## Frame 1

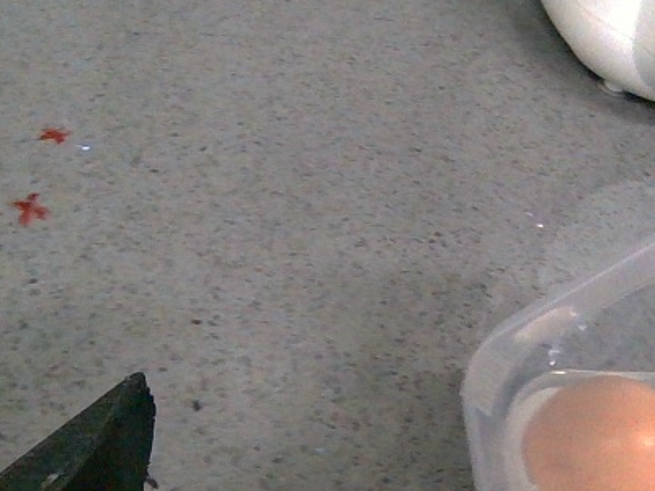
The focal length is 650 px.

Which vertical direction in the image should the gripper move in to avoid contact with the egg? up
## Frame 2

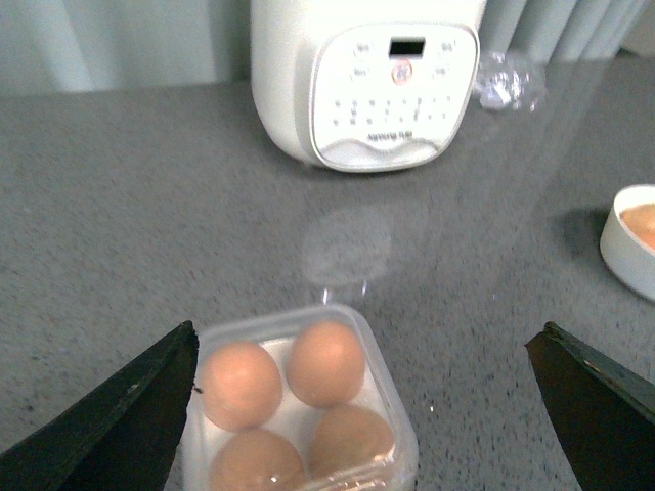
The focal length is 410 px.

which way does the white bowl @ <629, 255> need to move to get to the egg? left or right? left
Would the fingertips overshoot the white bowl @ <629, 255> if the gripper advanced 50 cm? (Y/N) Y
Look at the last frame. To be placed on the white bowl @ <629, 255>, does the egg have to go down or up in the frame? up
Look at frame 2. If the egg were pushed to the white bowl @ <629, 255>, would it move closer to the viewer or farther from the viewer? farther
